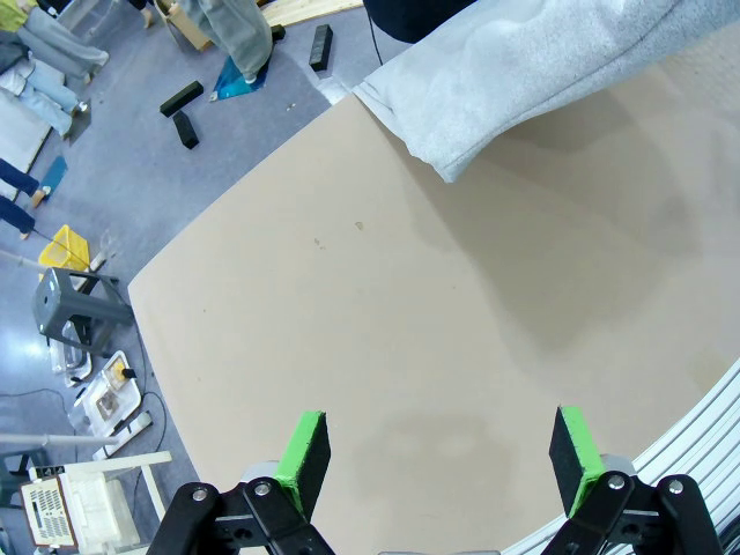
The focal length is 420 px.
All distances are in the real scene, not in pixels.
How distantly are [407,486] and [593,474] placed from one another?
36.6 cm

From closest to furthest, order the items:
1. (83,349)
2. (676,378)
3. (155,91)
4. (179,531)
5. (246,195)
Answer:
(179,531) < (676,378) < (246,195) < (83,349) < (155,91)

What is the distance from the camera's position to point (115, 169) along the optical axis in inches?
83.71

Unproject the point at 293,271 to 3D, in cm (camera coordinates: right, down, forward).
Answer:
(-9.5, -1.4, 52.5)

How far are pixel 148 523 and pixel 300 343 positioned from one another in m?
1.69

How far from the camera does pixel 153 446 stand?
5.157 feet

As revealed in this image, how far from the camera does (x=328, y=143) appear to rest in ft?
1.81

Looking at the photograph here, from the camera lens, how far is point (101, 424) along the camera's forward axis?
5.470 ft

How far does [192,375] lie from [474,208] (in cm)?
43.4

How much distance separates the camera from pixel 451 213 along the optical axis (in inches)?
18.64

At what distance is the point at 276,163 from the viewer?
57.4cm

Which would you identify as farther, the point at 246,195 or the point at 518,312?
the point at 246,195

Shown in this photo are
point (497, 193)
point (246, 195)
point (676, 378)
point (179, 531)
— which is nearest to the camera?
point (179, 531)

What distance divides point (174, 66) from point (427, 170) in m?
2.45

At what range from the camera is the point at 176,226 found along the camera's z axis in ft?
5.97

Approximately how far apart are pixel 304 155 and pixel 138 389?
5.138 ft

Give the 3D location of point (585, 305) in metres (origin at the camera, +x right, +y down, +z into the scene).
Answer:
(0.231, 0.025, 0.401)

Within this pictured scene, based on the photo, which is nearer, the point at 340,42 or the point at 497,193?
the point at 497,193

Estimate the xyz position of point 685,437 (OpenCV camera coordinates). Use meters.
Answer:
(0.337, 0.165, 0.329)

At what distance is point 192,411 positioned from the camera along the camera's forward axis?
52.9 centimetres

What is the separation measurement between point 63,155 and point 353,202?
10.231ft

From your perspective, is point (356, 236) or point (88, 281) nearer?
point (356, 236)

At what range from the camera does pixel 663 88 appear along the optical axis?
0.41m
